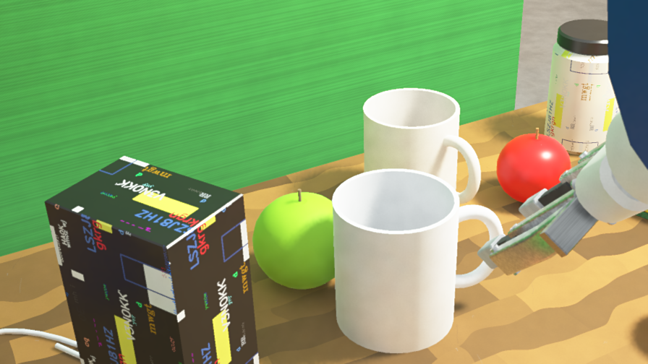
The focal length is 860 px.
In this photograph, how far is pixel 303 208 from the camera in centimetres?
64.6

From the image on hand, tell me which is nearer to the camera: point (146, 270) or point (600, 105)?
point (146, 270)

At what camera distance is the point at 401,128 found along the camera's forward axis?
0.713m

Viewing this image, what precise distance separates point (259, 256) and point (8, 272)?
21.9 cm

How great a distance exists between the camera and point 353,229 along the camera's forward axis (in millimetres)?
569

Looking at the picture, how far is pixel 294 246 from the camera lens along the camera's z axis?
0.633 m

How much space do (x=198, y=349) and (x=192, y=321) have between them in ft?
0.069

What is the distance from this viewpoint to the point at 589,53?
2.615 ft

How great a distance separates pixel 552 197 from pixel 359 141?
0.633 meters

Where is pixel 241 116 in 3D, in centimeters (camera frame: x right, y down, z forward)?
(-9.3, -7.4, 96.7)

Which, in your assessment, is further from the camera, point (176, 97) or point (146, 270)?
point (176, 97)

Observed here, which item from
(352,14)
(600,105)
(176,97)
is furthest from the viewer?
(352,14)

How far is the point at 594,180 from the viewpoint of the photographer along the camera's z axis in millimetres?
329

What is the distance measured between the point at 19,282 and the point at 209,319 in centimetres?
28.3

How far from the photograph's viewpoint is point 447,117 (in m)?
0.771

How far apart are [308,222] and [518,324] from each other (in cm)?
17.1

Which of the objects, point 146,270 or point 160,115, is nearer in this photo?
point 146,270

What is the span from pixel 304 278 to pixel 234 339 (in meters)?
0.142

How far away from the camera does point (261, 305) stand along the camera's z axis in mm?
658

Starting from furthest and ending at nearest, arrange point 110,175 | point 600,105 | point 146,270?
point 600,105, point 110,175, point 146,270

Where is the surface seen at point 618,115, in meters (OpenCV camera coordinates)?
(0.110, -0.025, 0.320)

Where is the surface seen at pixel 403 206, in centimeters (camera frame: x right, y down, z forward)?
(5.9, 1.8, 64.3)

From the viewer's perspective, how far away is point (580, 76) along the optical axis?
2.651 feet
